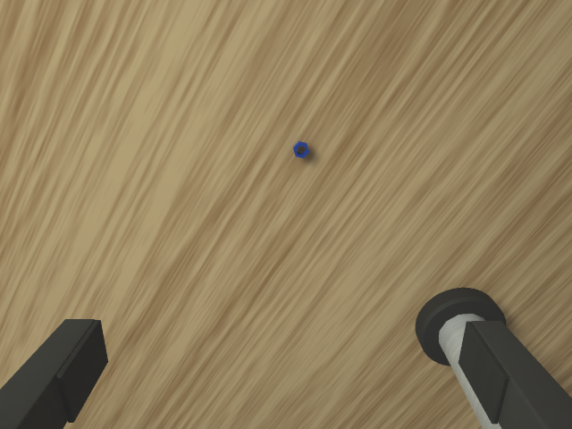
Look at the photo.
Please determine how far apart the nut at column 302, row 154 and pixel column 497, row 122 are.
about 0.175 m

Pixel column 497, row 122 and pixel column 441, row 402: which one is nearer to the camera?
pixel column 497, row 122

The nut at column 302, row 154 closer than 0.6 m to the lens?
yes

